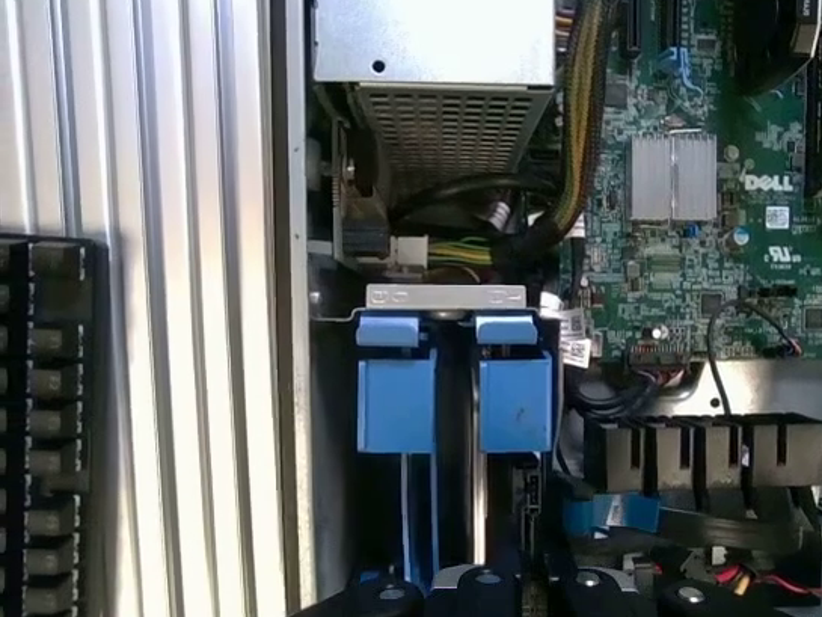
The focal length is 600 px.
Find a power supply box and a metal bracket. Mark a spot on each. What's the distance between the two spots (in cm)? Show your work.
Power supply box: at (436, 44), depth ≈ 15.2 cm
Metal bracket: at (447, 296), depth ≈ 16.6 cm
Offset across the image ≈ 6.4 cm
Depth offset = 16.6 - 15.2 = 1.4 cm
Distance = sqrt(offset across the image^2 + depth offset^2) = sqrt(6.4^2 + 1.4^2) = 6.6 cm
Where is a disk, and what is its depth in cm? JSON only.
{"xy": [515, 406], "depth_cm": 16.9}
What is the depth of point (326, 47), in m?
0.151
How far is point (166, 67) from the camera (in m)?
0.310
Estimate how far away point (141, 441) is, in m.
0.321
